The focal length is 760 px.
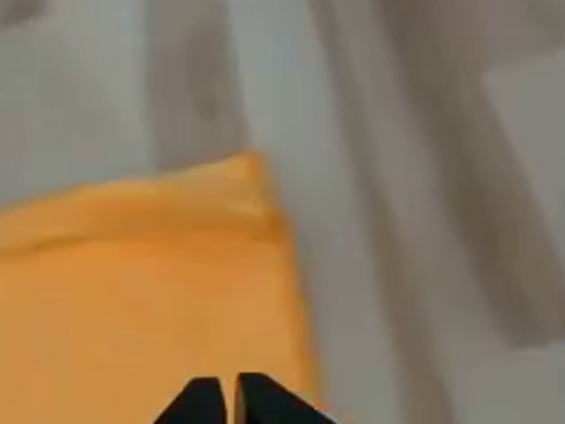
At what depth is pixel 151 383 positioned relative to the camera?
0.245 meters

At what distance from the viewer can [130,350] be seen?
0.253m

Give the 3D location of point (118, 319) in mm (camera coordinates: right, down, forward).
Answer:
(-58, 38, 260)

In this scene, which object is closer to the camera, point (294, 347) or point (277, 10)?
point (294, 347)

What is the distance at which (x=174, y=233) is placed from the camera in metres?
0.277

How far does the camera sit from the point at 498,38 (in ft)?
0.983

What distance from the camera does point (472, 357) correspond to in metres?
0.233

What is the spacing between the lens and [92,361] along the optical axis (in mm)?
252

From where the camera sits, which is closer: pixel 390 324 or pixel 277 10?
pixel 390 324

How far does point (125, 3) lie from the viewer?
14.03 inches

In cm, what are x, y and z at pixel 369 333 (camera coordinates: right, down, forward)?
(2.6, 3.8, 24.2)

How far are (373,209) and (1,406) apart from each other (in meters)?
0.145

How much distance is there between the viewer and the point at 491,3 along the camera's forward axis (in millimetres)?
310

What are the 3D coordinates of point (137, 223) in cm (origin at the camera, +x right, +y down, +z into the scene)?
(-5.5, 0.4, 28.3)

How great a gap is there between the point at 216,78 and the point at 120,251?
0.086 metres

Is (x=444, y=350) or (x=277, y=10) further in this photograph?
(x=277, y=10)

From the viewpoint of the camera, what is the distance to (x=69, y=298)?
0.883ft

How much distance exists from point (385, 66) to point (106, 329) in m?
0.144

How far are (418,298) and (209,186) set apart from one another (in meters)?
0.088

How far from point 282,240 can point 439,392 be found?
0.074 meters

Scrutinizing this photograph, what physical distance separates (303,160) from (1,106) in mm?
147
